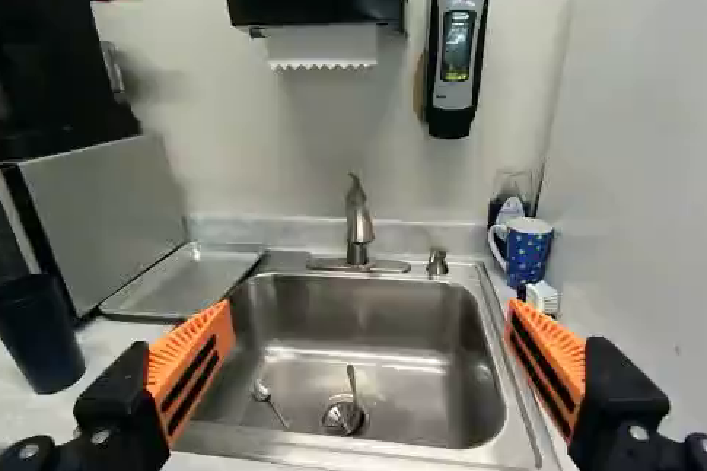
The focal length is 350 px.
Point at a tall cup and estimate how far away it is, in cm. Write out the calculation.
Position in the image: (32, 334)
Opposite edges: (12, 280), (66, 388)
Span in the image = √((66 - 12)² + (388 - 280)²) = 121 px
True span ≈ 18.2 cm
Distance from the camera = focal length · true span / span in the image = 350 · 18.2 / 121 = 52.6 cm
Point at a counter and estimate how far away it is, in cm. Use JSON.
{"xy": [111, 344], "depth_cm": 61.9}
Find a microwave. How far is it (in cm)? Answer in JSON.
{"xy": [104, 223], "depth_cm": 69.1}
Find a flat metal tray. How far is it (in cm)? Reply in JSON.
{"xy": [185, 282], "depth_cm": 81.2}
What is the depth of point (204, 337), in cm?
15.2
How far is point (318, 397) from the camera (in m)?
0.770
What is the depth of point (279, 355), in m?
0.866
